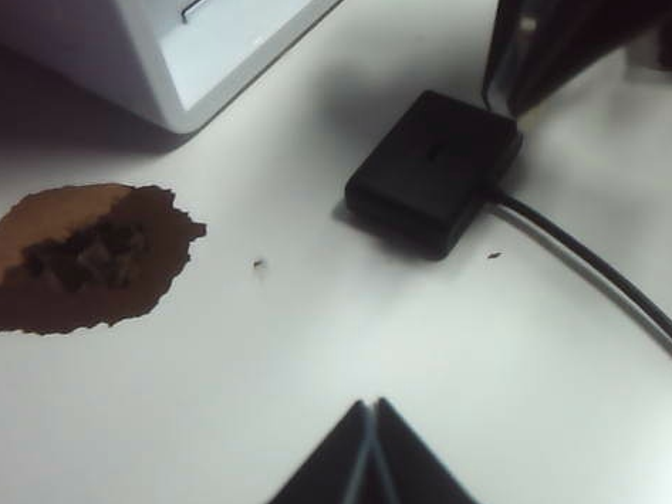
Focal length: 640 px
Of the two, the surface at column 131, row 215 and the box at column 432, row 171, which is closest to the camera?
The box at column 432, row 171.
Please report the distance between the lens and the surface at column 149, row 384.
0.255 metres.
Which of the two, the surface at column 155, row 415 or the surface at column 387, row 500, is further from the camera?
The surface at column 155, row 415.
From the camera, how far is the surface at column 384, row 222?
0.262 metres.
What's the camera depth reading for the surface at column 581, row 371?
0.233 metres.
